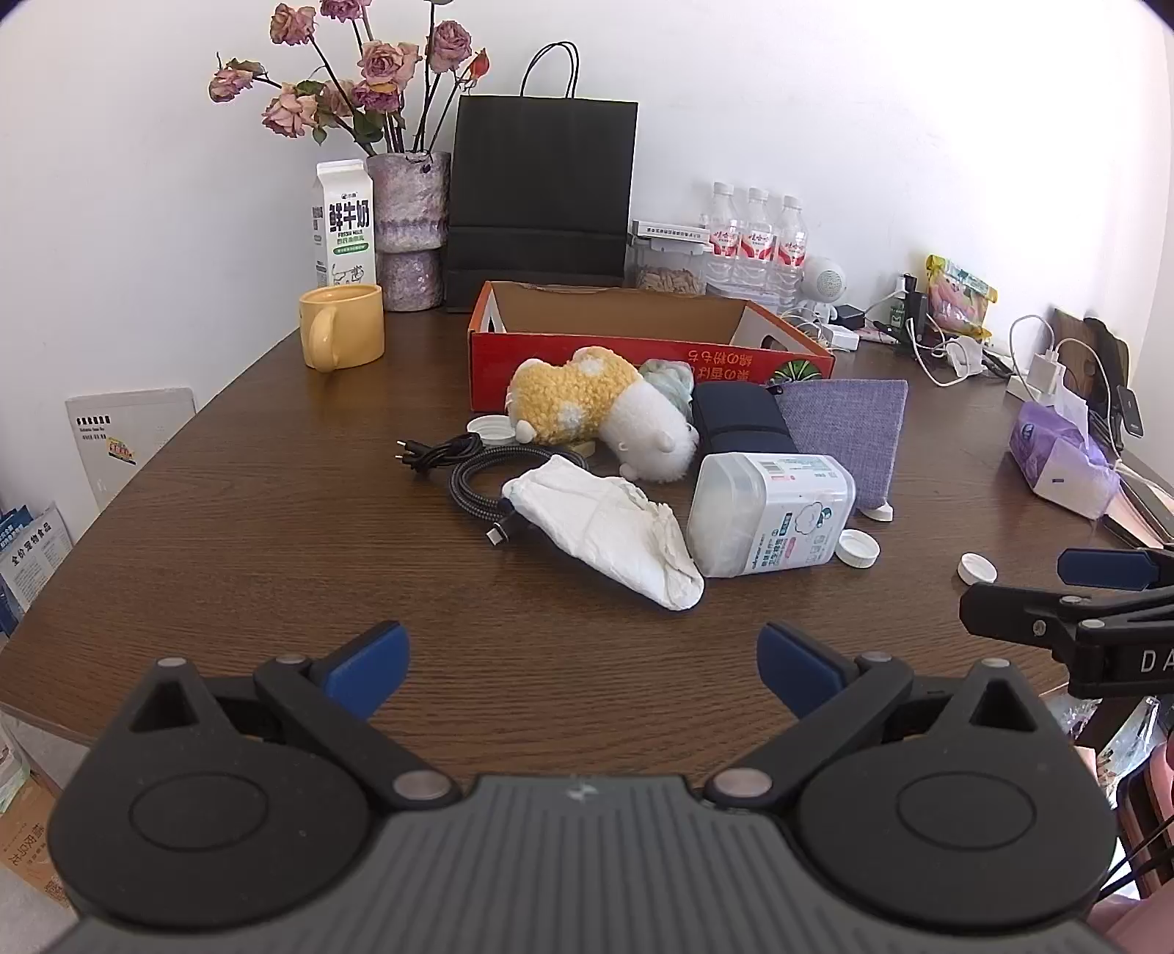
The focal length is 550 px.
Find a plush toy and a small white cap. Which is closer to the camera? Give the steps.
Plush toy: pixel (596, 395), depth ~ 37.6 cm
Small white cap: pixel (858, 548), depth ~ 31.7 cm
Comparison: 31.7 < 37.6
Closer: small white cap
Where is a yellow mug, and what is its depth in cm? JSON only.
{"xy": [340, 316], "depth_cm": 50.8}
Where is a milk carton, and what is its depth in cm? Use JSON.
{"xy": [344, 230], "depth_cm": 62.9}
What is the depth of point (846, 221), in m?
0.823
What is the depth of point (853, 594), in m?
0.293
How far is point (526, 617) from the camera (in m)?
0.265
